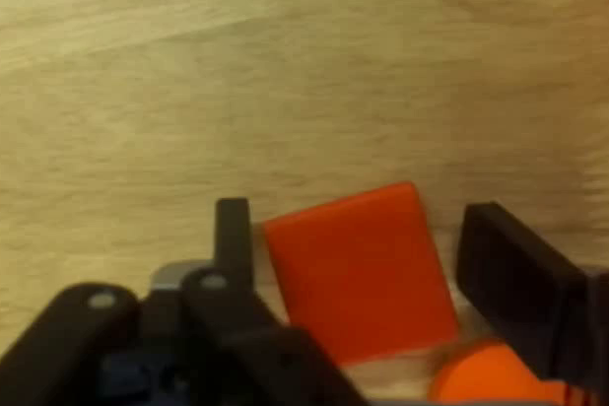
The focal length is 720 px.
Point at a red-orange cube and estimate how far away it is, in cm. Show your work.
Location: (365, 279)
Edge pixels: (337, 200), (385, 357)
Span in the image = √((385 - 337)² + (357 - 200)²) = 164 px
Actual span ≈ 3.3 cm
Distance from the camera = focal length · actual span / span in the image = 720 · 3.3 / 164 = 14.5 cm
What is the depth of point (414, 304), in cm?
14.3
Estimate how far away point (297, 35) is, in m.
0.178
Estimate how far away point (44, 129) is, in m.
0.187
